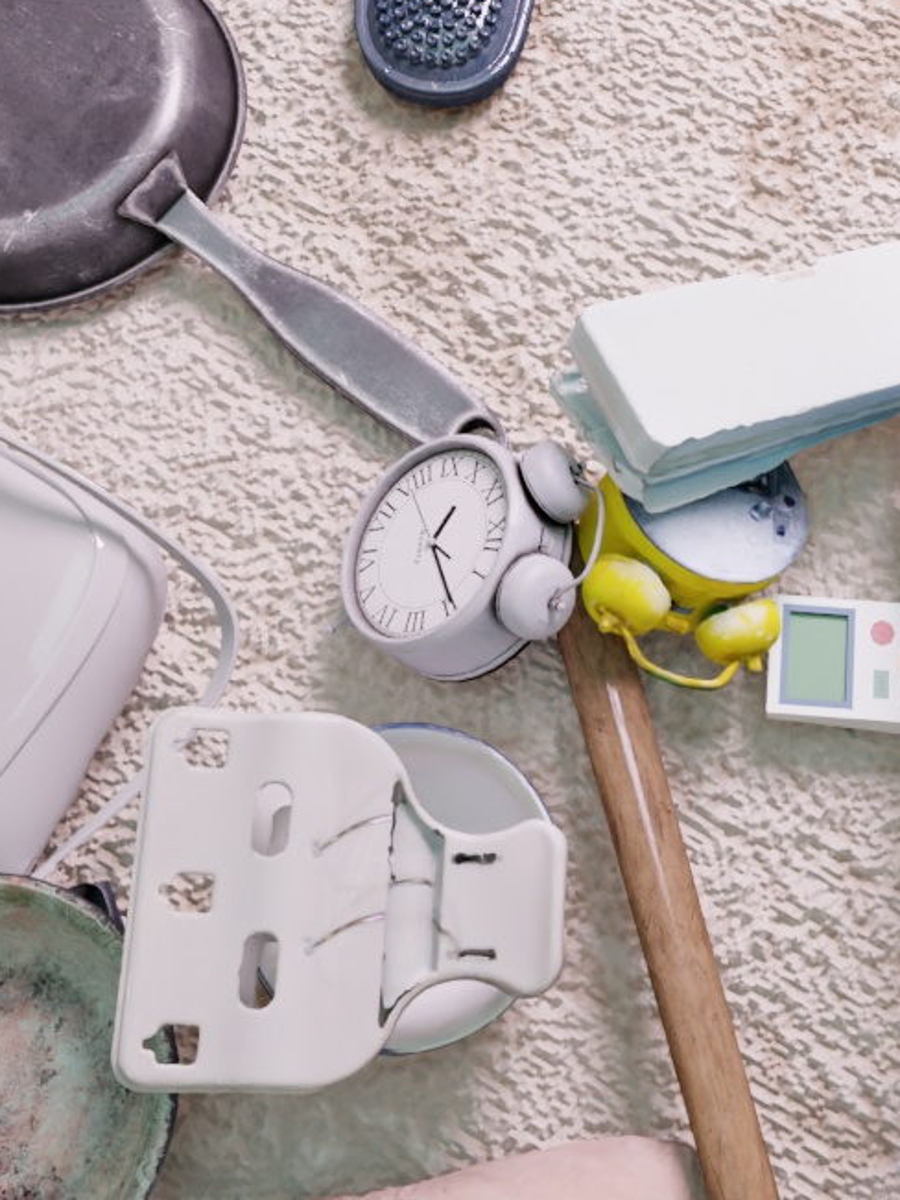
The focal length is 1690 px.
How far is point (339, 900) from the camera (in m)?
0.535
